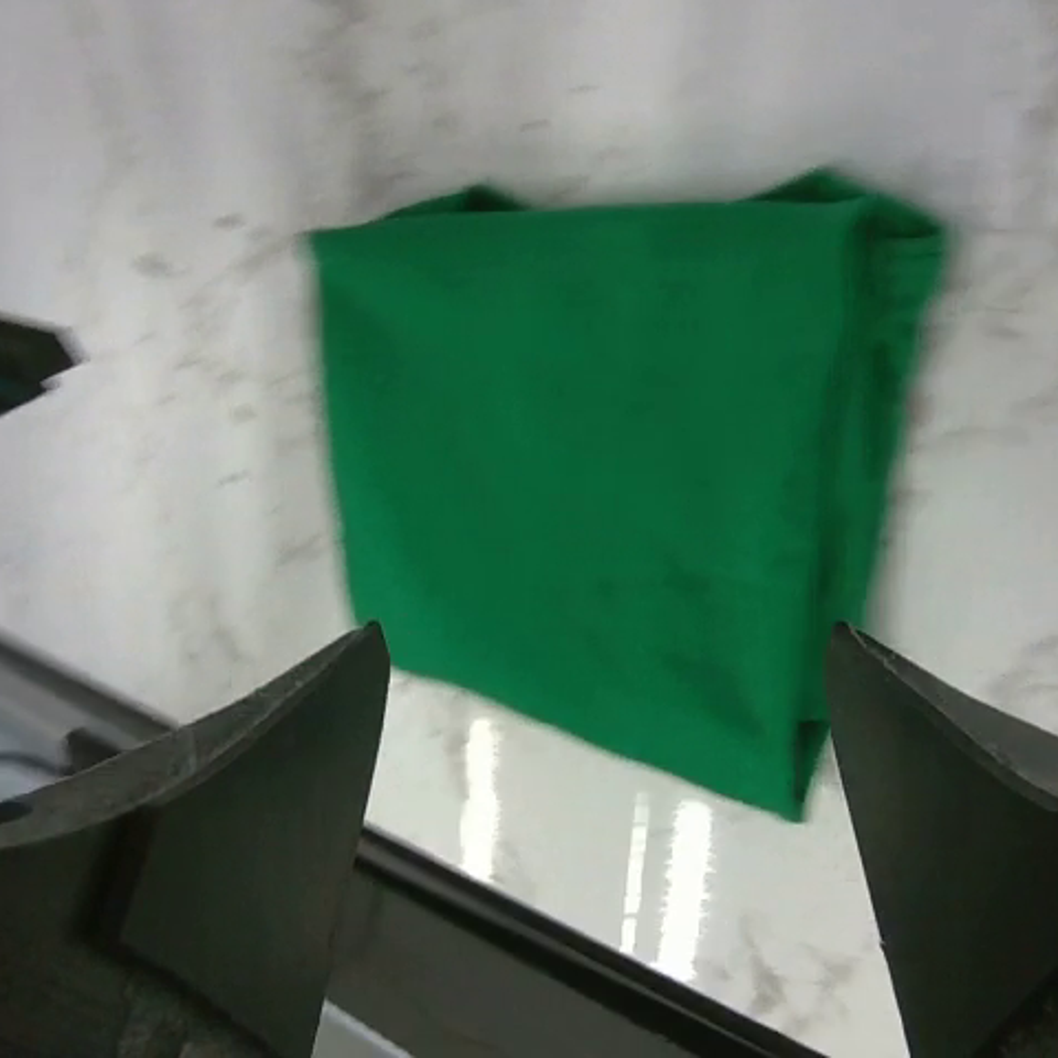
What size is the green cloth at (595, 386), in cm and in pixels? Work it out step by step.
Real size ≈ 19.0 cm
Edges: (523, 712), (636, 205)
Size in the image = √((636 − 523)² + (712 − 205)²) = 519 px
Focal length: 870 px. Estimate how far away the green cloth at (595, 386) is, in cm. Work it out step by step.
Depth = focal length × real size ÷ size in the image = 870 × 19.0 ÷ 519 = 31.8 cm
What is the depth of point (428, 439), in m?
0.335
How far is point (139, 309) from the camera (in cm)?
45.3
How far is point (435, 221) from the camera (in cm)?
31.8
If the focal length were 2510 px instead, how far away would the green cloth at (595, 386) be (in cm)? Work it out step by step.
Depth = focal length × real size ÷ size in the image = 2510 × 19.0 ÷ 519 = 91.9 cm
